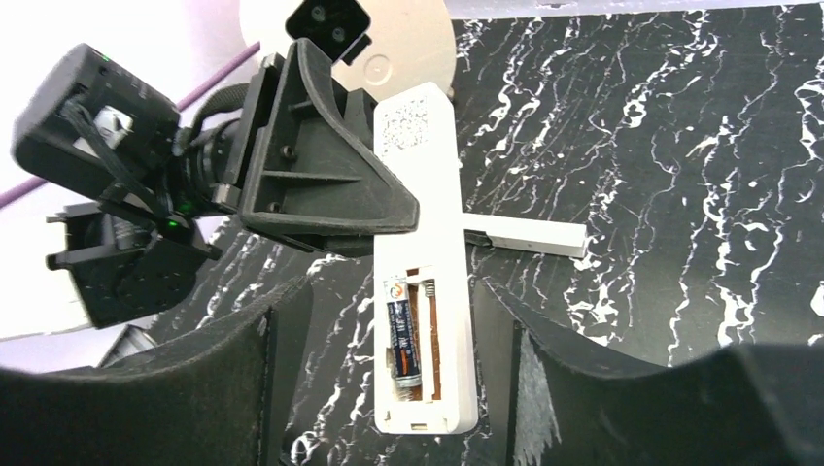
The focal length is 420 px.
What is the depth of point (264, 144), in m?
0.20
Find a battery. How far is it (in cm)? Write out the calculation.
Pixel: (401, 324)
Edge pixels: (397, 277), (409, 387)
Apparent size = sqrt((409 - 397)^2 + (387 - 277)^2) = 111 px
Real size: about 4.2 cm
Distance = focal length * real size / apparent size = 420 * 4.2 / 111 = 15.9 cm
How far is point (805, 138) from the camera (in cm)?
40.3
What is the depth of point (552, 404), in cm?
8.6
